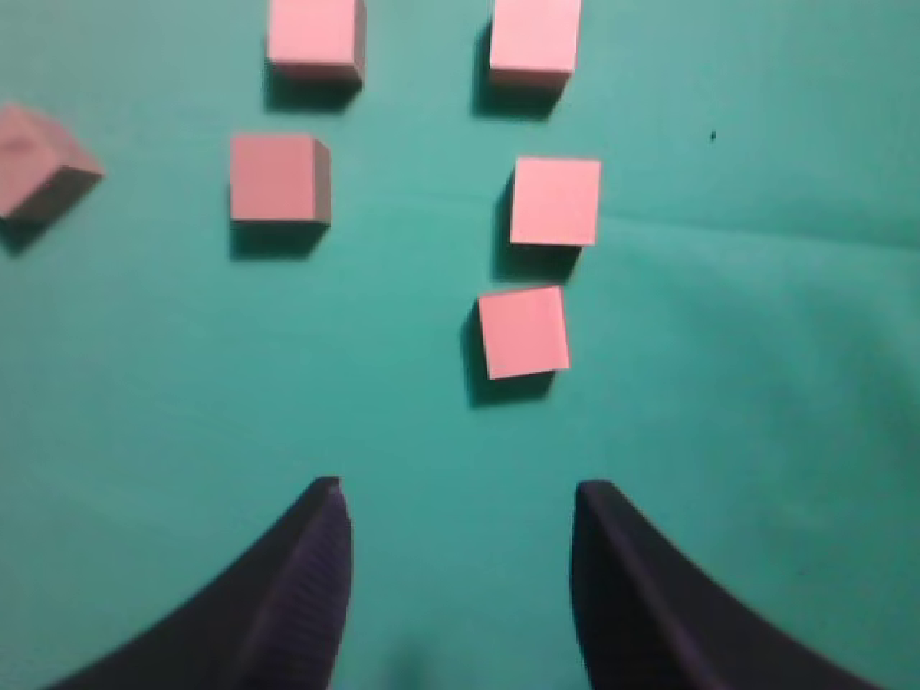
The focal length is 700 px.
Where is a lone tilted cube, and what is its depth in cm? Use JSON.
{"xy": [36, 160], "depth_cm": 25.1}
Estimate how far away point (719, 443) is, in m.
0.280
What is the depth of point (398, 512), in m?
0.282
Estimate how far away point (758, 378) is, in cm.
27.8
